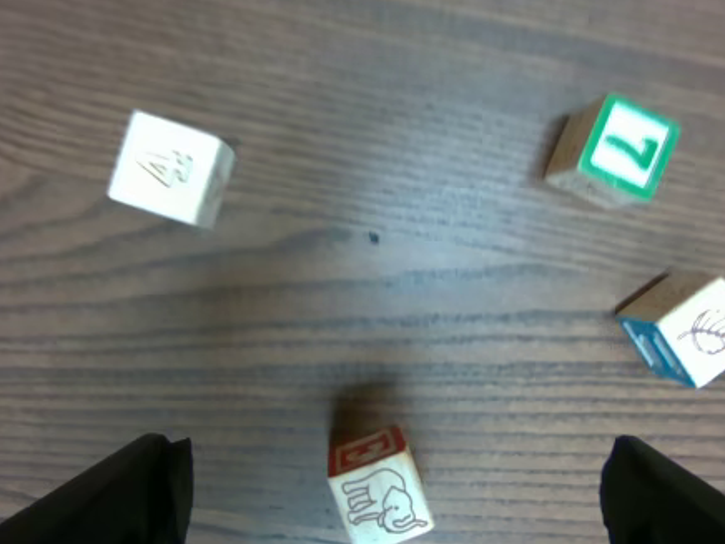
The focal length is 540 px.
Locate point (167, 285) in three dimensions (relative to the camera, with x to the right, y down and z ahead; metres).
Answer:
(-0.075, 0.005, 0.209)

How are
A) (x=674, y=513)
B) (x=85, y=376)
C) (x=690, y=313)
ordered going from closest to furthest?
(x=674, y=513) → (x=690, y=313) → (x=85, y=376)

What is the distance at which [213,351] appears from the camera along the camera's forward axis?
0.692ft

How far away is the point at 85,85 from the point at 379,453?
6.88 inches

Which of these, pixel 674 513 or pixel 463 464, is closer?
pixel 674 513

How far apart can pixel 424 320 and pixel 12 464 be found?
168 millimetres

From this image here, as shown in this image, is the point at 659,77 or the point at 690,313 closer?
the point at 690,313

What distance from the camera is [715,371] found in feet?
0.623

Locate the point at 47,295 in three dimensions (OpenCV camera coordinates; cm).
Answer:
(-12.0, 0.9, 20.7)

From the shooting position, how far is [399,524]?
0.185m

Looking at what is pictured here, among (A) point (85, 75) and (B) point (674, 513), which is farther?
(A) point (85, 75)

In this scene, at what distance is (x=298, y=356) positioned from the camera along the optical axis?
213mm

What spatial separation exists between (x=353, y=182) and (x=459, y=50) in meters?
0.067

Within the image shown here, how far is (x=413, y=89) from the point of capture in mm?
212

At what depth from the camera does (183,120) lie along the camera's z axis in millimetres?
208

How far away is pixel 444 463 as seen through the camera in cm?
21.7

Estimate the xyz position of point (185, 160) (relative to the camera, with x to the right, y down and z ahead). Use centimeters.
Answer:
(-5.8, -3.6, 17.8)

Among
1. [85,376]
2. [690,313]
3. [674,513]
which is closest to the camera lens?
[674,513]

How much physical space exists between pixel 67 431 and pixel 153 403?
3.4 centimetres

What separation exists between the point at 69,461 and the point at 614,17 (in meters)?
0.278

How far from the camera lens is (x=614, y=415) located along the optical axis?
220mm

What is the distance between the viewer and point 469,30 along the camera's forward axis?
21.2 centimetres

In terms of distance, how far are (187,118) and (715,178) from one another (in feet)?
0.705
